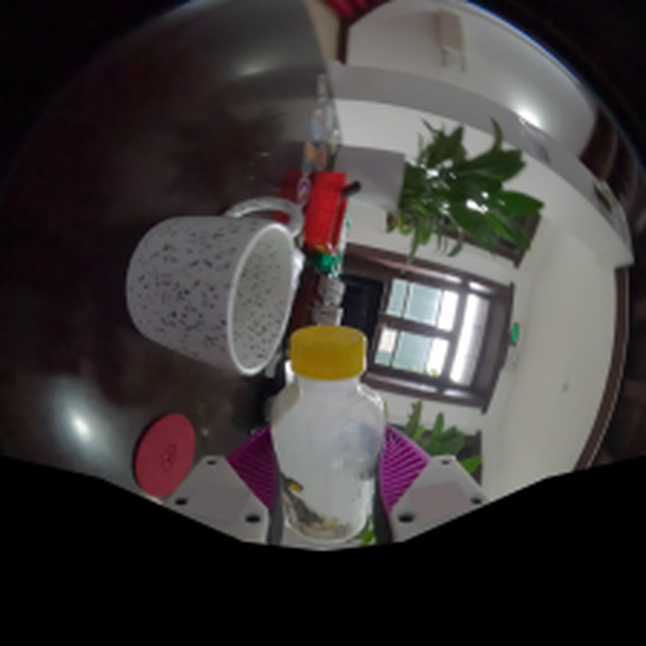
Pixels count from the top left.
> What is the distance between point (258, 168) and point (385, 260), measured point to point (millimeters)? No need to be exact. Just the number.
3209
> What distance is point (229, 396) from the camera at (millimeters)? No need to be exact. Just the number.
282
> the depth at point (373, 295) (millimeters)? No need to be exact. Just the number.
1117
